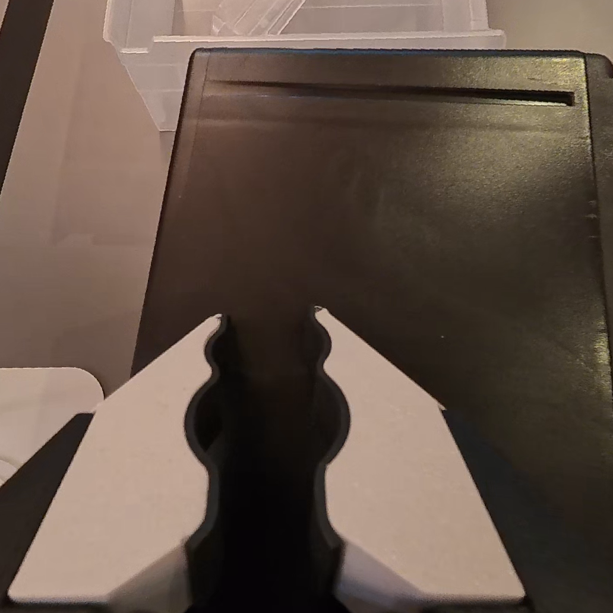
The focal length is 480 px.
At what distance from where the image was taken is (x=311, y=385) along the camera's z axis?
146 millimetres

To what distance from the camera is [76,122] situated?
457mm

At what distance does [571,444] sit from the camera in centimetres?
14.2

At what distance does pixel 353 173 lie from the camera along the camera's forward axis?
0.583 feet

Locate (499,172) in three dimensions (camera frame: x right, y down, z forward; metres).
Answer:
(0.065, -0.043, 0.178)

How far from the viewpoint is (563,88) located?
7.56 inches

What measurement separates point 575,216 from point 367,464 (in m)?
0.131

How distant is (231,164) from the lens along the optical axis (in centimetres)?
17.9

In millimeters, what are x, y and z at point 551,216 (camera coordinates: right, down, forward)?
(80, -27, 171)

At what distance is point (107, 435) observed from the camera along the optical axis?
83mm

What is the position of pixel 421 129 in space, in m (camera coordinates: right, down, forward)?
(0.039, -0.061, 0.185)

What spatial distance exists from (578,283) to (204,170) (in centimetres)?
13.1

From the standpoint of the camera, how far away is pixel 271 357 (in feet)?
0.490

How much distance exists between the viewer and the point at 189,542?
64 mm

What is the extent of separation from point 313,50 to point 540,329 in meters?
0.135
